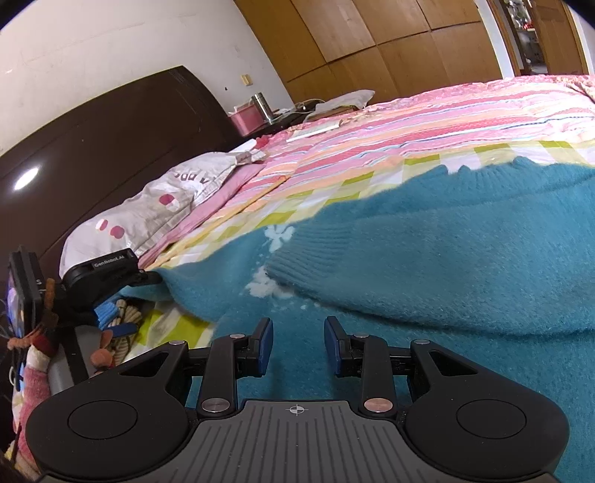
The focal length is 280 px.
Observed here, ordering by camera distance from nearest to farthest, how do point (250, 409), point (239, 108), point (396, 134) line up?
point (250, 409) < point (396, 134) < point (239, 108)

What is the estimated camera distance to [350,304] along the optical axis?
191 millimetres

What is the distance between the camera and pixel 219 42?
1.457 meters

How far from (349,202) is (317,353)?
0.191 meters

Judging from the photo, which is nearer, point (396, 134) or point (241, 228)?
point (241, 228)

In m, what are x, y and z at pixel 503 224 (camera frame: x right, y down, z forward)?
(0.163, -0.026, 0.175)

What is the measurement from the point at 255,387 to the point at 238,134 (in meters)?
1.468

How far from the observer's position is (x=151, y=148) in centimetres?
95.8

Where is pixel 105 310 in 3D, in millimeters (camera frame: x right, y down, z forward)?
(-263, 72, 308)

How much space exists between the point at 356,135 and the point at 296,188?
273 mm

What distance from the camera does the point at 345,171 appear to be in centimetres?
49.4

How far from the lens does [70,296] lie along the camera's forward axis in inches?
7.23

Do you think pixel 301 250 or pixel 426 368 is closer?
pixel 426 368

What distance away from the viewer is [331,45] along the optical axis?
1634 millimetres

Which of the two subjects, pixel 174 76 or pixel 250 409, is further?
pixel 174 76

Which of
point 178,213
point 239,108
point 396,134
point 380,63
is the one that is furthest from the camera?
point 380,63

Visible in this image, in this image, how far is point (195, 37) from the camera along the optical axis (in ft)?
4.215

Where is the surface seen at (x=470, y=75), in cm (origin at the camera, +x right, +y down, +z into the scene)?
(123.1, -129.7, 136.8)

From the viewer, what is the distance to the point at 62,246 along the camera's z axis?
0.647 m

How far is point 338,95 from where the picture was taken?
1.914m

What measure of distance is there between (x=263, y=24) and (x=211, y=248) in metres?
2.234

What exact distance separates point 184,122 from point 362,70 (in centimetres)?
139.4

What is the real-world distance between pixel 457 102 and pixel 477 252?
2.038 feet
